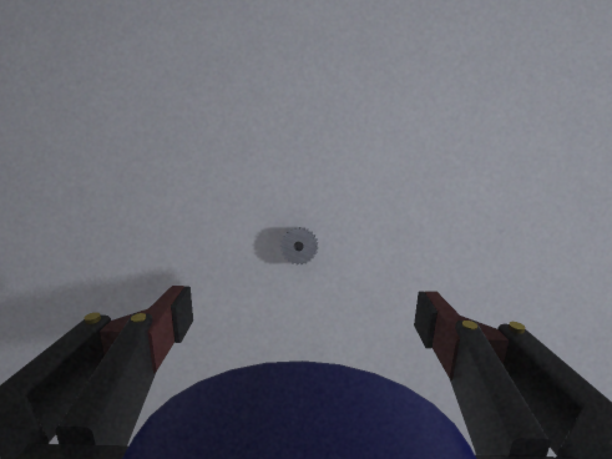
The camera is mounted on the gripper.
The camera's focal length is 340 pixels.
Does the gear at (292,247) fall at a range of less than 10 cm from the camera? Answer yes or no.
No.
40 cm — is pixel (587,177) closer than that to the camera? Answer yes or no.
Yes.
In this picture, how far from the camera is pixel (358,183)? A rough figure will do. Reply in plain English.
Around 22 cm.
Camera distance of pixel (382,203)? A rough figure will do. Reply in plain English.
Pixel (382,203) sits about 22 cm away.
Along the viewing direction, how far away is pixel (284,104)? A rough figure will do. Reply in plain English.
Approximately 23 cm.
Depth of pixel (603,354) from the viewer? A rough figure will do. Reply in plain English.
Around 21 cm.
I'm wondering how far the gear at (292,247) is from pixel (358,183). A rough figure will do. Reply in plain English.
I'd say 6 cm.
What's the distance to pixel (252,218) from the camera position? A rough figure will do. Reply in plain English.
23 cm or so.
